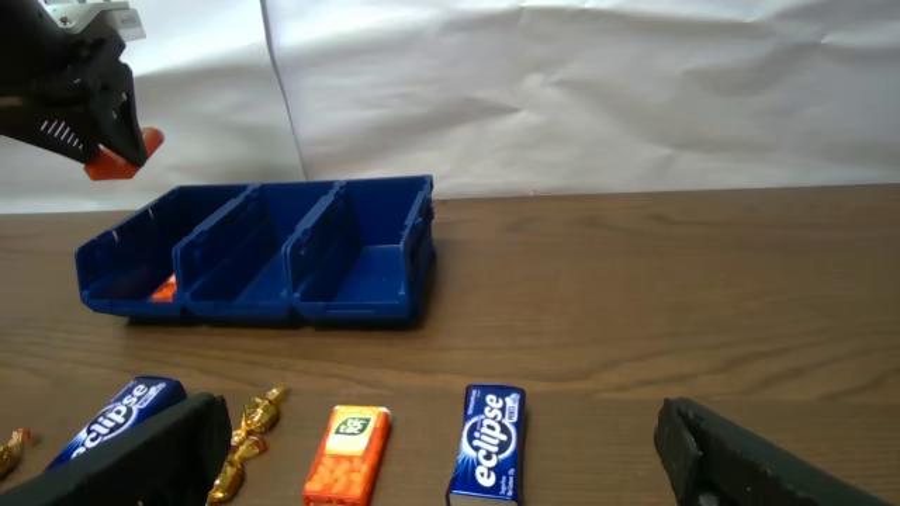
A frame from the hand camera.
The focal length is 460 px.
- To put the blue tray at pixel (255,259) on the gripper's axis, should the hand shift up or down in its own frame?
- Down.
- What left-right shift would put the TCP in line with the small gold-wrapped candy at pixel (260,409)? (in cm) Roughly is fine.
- 13 centimetres to the left.
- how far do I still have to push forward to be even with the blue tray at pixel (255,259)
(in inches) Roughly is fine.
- Around 14 inches.
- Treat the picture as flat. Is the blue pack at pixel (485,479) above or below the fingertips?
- Below.
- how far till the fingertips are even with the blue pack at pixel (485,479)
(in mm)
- Around 85 millimetres.
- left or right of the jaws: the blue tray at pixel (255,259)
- Left.
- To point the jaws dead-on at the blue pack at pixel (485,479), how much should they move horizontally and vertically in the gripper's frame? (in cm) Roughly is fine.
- 2 centimetres to the right, 14 centimetres down.
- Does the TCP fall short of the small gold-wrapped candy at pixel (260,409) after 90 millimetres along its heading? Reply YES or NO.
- YES.
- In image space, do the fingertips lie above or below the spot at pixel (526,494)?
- Above.
